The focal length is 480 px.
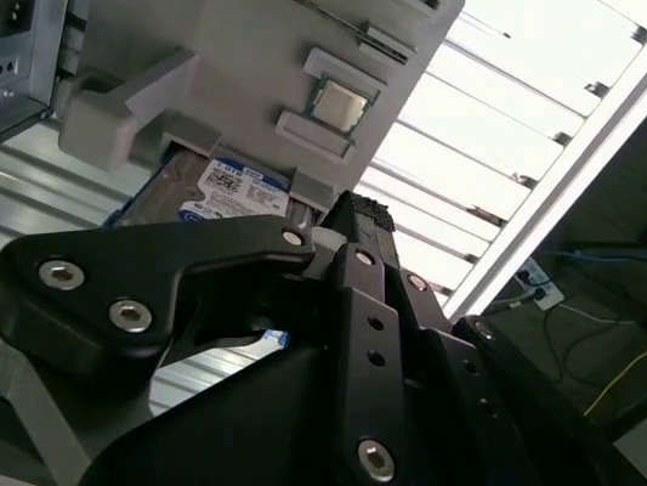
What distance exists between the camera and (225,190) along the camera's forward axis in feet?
1.023

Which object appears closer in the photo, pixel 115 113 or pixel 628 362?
pixel 115 113

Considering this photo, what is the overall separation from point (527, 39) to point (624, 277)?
4.262 ft

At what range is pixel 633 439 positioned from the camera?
1.663 metres

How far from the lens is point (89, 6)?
32.6 centimetres

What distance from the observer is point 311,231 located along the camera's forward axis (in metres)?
0.133

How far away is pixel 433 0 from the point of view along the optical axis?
11.58 inches

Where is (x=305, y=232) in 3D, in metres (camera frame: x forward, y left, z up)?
(0.120, 0.004, 0.003)

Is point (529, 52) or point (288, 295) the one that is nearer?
point (288, 295)

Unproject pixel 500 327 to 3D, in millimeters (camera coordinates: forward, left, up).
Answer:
(1516, -562, -268)

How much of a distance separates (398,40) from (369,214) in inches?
7.89

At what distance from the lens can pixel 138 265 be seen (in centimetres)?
8.2

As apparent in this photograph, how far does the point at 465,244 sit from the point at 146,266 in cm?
36.1

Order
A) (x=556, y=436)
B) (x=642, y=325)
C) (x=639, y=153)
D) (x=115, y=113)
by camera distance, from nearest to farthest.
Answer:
(x=556, y=436), (x=115, y=113), (x=639, y=153), (x=642, y=325)

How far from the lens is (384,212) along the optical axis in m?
0.168

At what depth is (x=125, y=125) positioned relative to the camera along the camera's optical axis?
22.1cm

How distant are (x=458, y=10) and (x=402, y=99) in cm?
6.5
